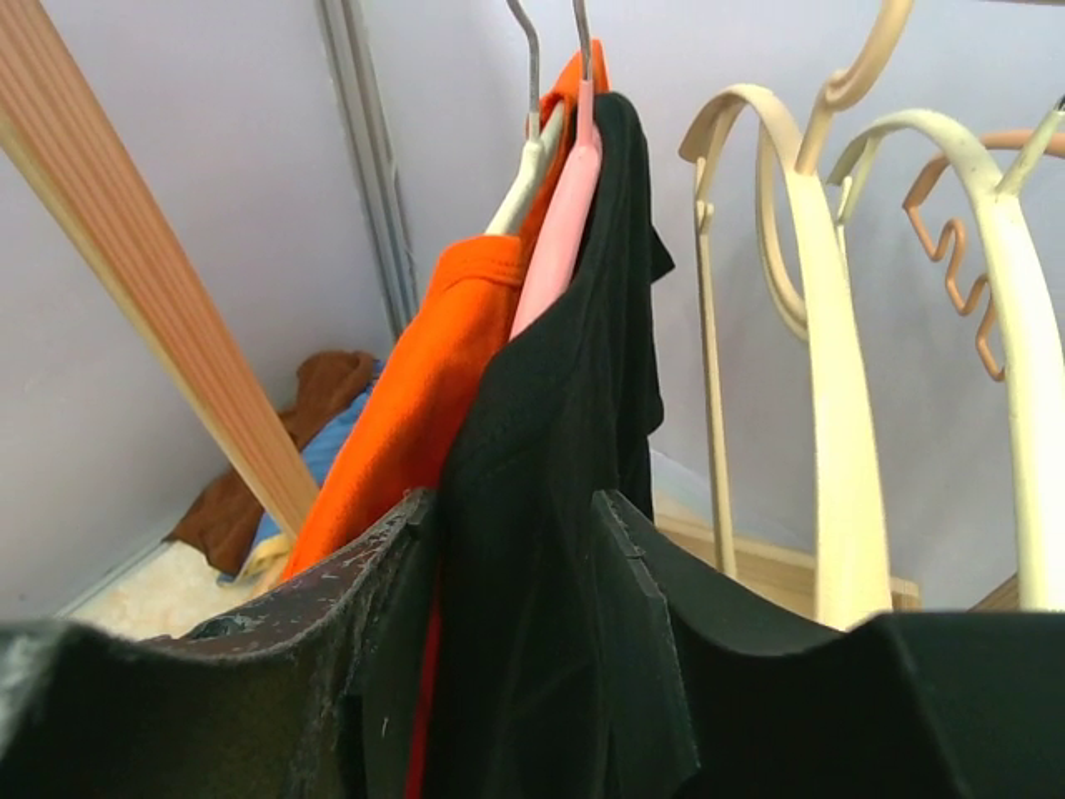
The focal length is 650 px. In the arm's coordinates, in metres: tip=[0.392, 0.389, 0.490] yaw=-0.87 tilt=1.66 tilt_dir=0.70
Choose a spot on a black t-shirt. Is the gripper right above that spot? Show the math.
Black t-shirt: pixel (583, 383)
Where the gripper would land: (516, 493)
Error right in the picture ≈ 0.016 m
Error up in the picture ≈ 0.024 m
Picture right, in the arm's axes = (cos(yaw), sin(yaw)) = (cos(-0.87), sin(-0.87)) = (0.645, -0.764)
Picture up, in the arm's axes = (-sin(yaw), cos(yaw)) = (0.764, 0.645)
Move = error right × picture right + error up × picture up = 0.016 × (0.645, -0.764) + 0.024 × (0.764, 0.645) = (0.029, 0.003) m
Goal = tip + move = (0.392, 0.389) + (0.029, 0.003) = (0.421, 0.392) m
Distance to move = √(0.029² + 0.003²) = 0.029 m
Lined up (within 0.02 m)? 0.029 ≥ 0.02, so no
